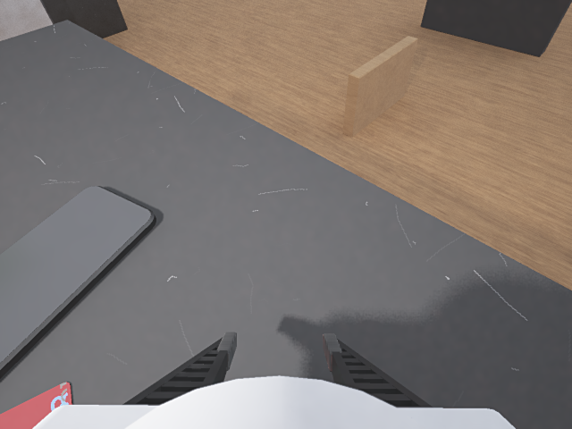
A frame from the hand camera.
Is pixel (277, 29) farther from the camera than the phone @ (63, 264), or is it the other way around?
Pixel (277, 29).
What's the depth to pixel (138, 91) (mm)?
374 mm.
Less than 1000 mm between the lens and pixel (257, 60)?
No.
